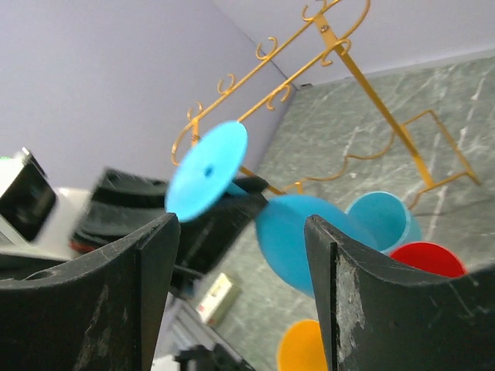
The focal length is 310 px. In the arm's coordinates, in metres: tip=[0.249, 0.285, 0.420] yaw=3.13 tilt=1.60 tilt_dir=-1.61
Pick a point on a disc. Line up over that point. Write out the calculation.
Disc: at (206, 170)
Going straight down, the gripper lands at: (481, 356)
Error right in the picture: about -0.036 m
Error up in the picture: about 0.053 m
Picture right, in the arm's axes = (cos(yaw), sin(yaw)) = (cos(3.13), sin(3.13)) = (-1.000, 0.012)
Picture up, in the arm's axes = (-sin(yaw), cos(yaw)) = (-0.012, -1.000)
Move = error right * picture right + error up * picture up = -0.036 * (-1.000, 0.012) + 0.053 * (-0.012, -1.000) = (0.035, -0.053) m
Target = tip + move = (0.249, 0.285) + (0.035, -0.053) = (0.284, 0.232) m
Distance to move = sqrt(0.035^2 + (-0.053)^2) = 0.064 m
Already lined up (within 0.02 m)? 0.064 >= 0.02, so no
